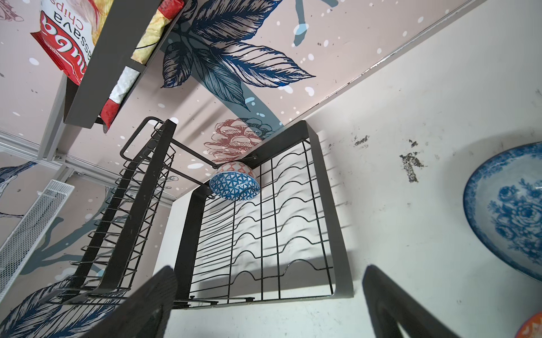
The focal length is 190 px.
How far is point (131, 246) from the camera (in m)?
0.237
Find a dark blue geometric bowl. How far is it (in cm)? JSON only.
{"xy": [234, 184], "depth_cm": 44.9}
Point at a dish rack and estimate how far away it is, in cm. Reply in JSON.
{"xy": [337, 234], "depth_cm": 27.0}
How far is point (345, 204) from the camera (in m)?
0.325
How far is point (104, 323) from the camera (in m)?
0.062
